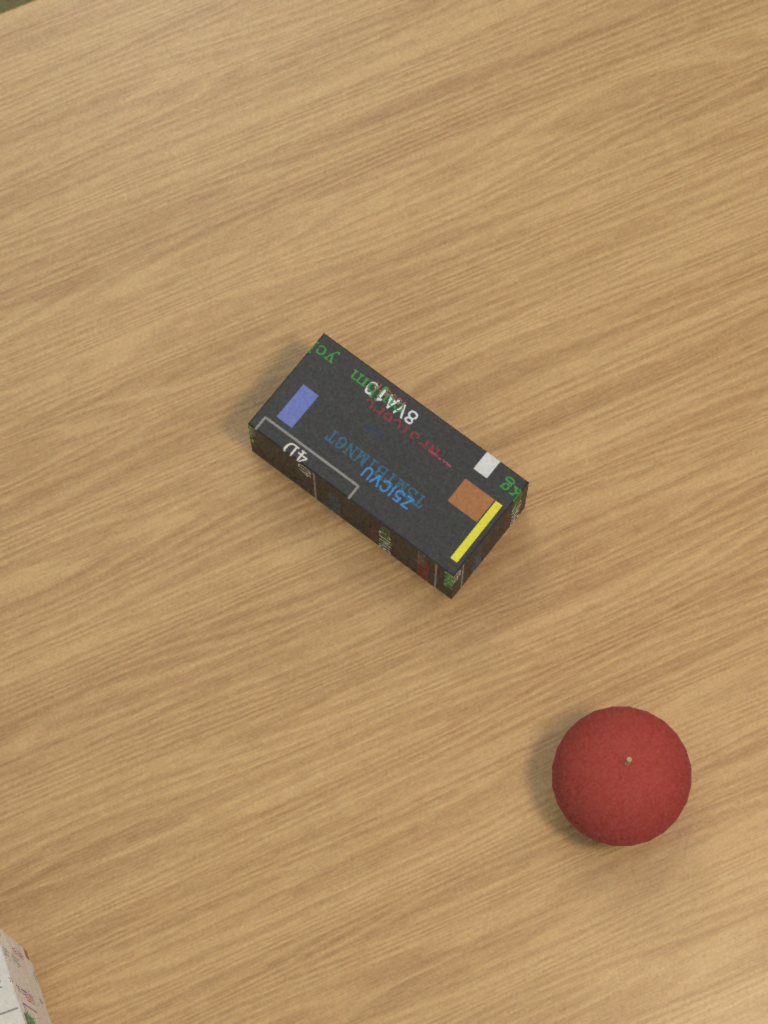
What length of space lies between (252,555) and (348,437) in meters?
0.087

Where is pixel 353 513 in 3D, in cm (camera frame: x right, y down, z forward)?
(-1.6, 0.1, 127.8)

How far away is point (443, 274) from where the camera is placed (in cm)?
134.6

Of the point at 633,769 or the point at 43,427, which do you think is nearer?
the point at 633,769

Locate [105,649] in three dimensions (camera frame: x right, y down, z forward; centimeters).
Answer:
(-14.8, 7.3, 128.3)

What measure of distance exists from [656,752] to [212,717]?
0.237 m

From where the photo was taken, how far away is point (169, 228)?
4.445 ft

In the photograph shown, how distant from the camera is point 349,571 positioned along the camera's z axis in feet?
4.250

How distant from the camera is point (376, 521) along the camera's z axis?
125.9 cm

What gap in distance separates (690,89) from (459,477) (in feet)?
0.941

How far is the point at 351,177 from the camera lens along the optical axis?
1.364 meters

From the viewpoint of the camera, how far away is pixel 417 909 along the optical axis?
1242 millimetres

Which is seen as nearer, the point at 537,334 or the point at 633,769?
the point at 633,769

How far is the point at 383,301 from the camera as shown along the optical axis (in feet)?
4.401

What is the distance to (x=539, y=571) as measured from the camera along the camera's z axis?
4.249 ft

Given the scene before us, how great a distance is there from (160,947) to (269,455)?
26.6cm

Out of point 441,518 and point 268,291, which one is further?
point 268,291
